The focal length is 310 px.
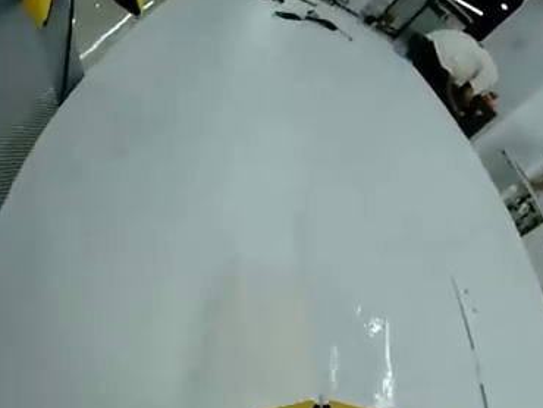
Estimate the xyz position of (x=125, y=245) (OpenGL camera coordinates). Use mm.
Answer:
(-117, -29, -226)

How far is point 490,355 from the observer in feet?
1.156

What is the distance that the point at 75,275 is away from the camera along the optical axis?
0.631 ft

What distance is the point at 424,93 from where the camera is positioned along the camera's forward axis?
115.1cm

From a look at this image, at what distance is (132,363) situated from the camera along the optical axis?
0.176m

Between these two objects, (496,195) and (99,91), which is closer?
(99,91)

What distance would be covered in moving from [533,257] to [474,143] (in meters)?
1.157

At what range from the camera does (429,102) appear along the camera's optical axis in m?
1.093

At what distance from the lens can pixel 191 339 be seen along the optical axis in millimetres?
205

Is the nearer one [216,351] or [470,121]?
[216,351]

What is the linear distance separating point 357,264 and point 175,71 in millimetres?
353

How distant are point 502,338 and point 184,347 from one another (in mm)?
526

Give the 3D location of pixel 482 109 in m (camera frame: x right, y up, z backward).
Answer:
(1.772, 0.919, -2.170)

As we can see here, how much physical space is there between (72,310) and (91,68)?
1.007 feet

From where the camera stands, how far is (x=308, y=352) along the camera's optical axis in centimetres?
23.9

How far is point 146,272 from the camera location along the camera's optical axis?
8.70 inches

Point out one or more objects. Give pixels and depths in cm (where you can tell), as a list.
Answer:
- strip [477,366]: 32.5 cm
- clear zip bag [330,339]

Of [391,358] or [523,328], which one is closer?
[391,358]
